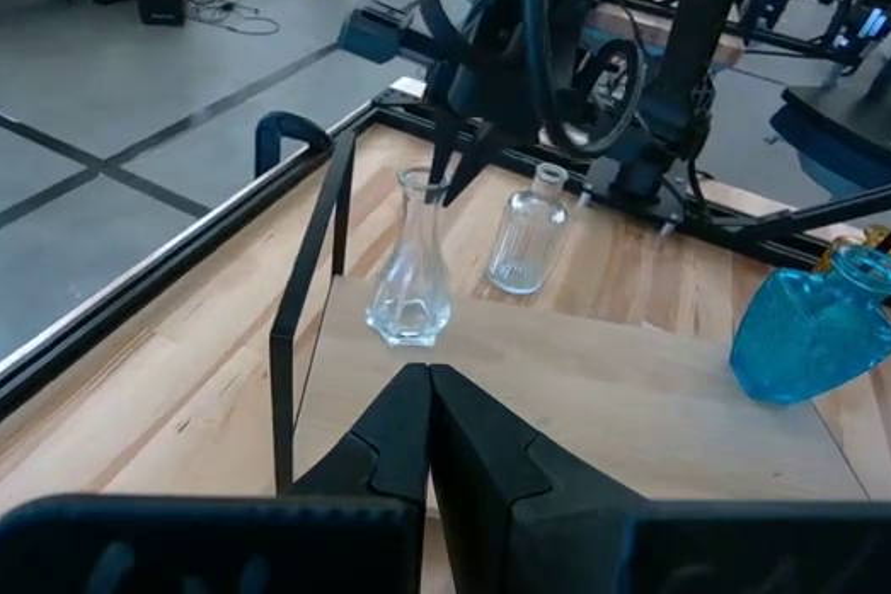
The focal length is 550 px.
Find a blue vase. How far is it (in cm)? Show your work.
Location: (816, 332)
Opposite edges: (805, 273), (843, 382)
Size in pixels = sqrt((843 - 805)^2 + (382 - 273)^2) = 115 px
True size: about 8.5 cm
Depth = focal length * true size / size in pixels = 550 * 8.5 / 115 = 40.7 cm
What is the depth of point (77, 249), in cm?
175.9
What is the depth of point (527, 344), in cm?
45.0
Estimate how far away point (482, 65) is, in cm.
27.0
